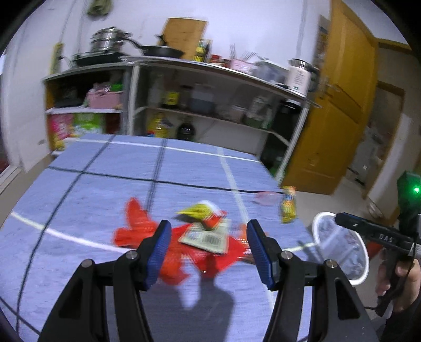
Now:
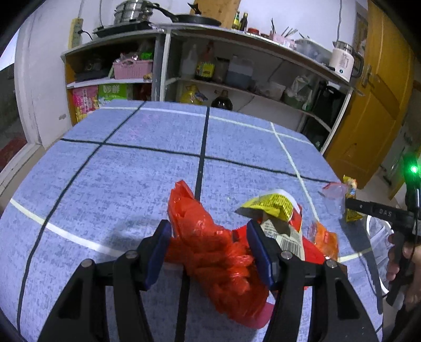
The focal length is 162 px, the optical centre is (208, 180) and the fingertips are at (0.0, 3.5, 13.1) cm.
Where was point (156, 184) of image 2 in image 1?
[120, 201]
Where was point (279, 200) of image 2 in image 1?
[200, 207]
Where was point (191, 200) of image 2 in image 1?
[138, 209]
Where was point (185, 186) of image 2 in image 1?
[136, 201]
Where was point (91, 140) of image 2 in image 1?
[73, 169]
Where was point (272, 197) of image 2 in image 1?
[196, 206]
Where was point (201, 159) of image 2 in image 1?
[153, 182]
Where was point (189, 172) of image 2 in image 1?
[144, 192]
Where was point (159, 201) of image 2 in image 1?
[122, 212]
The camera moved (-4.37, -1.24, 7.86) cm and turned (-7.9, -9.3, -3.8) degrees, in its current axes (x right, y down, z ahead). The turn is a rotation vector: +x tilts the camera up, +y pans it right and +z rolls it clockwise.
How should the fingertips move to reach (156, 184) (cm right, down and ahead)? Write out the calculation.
Same point in image 1: (120, 201)
Lens distortion: too large to triangulate
Depth by eye ~ 17.7 cm
Right of the camera ~ -5.9 cm
Down from the camera ~ 0.5 cm
Offset = (right, down, depth) - fingertips = (-5.9, 0.5, 17.7) - (0.0, 3.5, 13.1) = (-5.9, -3.0, 4.6) cm
Between the fingers? no
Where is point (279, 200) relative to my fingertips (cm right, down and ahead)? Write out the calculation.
Same point in image 1: (200, 207)
Lens distortion: too large to triangulate
Depth by eye ~ 14.3 cm
Right of the camera ~ 6.8 cm
Down from the camera ~ 1.9 cm
Offset = (right, down, depth) - fingertips = (6.8, 1.9, 14.3) - (0.0, 3.5, 13.1) = (6.8, -1.6, 1.2) cm
Between the fingers? no
